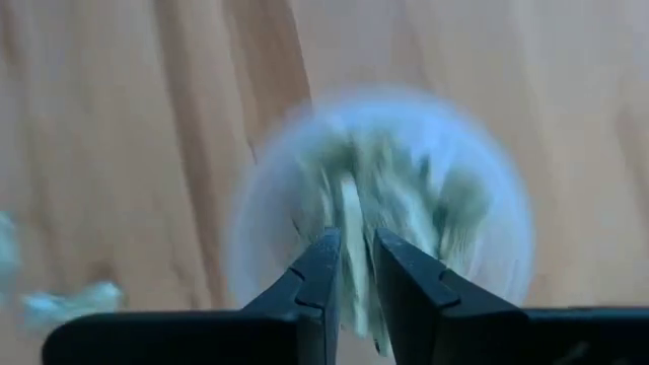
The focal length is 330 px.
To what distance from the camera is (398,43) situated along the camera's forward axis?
0.196 m

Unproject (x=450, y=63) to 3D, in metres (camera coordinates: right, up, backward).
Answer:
(0.072, 0.072, -0.195)

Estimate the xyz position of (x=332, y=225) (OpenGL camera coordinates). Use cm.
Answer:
(0.1, -1.6, -12.3)

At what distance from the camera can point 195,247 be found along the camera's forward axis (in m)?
0.199

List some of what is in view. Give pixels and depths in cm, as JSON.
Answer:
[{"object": "cup", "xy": [385, 204], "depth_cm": 12.0}]

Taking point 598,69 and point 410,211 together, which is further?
point 598,69

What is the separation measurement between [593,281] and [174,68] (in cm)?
28.0

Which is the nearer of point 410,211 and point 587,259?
point 410,211

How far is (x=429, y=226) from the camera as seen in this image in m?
0.121

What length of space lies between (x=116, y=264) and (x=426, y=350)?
0.204 meters

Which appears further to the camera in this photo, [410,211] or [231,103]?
[231,103]

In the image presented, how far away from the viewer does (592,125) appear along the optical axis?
19.0 cm

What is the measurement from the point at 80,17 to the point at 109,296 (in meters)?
0.175

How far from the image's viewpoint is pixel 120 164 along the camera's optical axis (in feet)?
0.662

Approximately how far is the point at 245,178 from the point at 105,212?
90mm

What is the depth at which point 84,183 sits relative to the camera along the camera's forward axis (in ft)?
0.664

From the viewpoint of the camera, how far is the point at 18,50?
0.675ft

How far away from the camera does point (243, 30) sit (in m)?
0.200
